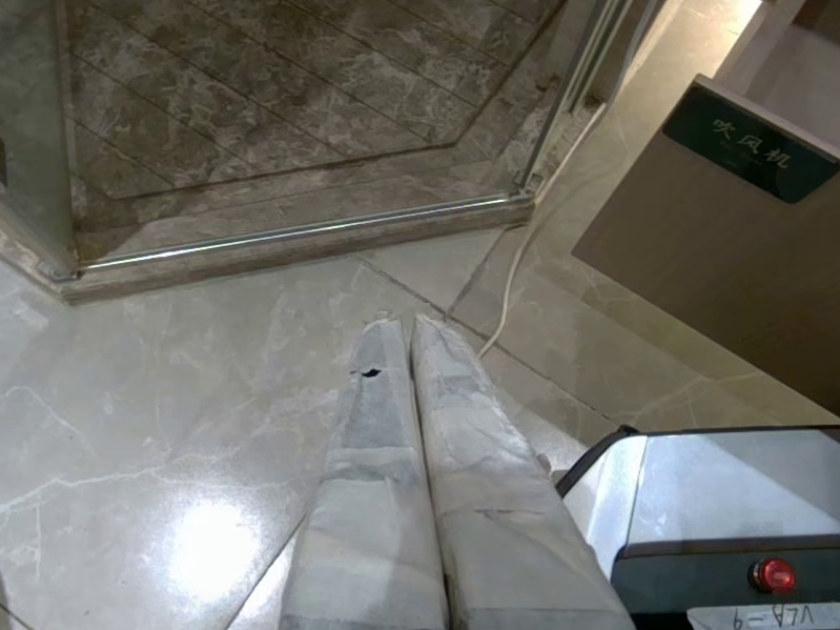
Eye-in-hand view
Q1. Tell me the distance from the viewpoint to the small black plate. A rough figure will do.
A1. Somewhere near 16in.

Q2. The small black plate — how long is it? A rough figure will do.
A2. Probably 4in.

